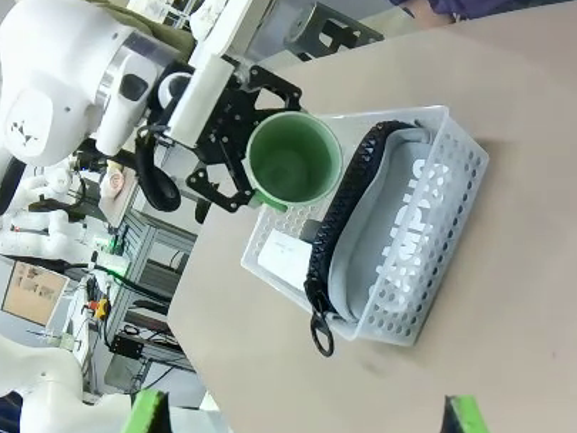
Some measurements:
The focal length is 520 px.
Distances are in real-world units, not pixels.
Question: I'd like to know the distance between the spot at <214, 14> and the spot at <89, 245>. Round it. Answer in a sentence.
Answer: The vector from the spot at <214, 14> to the spot at <89, 245> has a length of 1.18 m.

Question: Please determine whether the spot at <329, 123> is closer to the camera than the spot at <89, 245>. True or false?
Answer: True.

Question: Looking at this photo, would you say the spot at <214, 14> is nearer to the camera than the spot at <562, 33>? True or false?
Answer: False.

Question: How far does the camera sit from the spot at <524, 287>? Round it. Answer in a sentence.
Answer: The distance between the camera and the spot at <524, 287> comes out to 0.37 m.

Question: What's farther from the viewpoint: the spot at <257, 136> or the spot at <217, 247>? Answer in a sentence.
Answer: In this photo, of the spot at <257, 136> and the spot at <217, 247>, the more distant one is the spot at <217, 247>.

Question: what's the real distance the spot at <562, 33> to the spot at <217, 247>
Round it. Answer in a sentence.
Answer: The distance from the spot at <562, 33> to the spot at <217, 247> is 0.72 m.

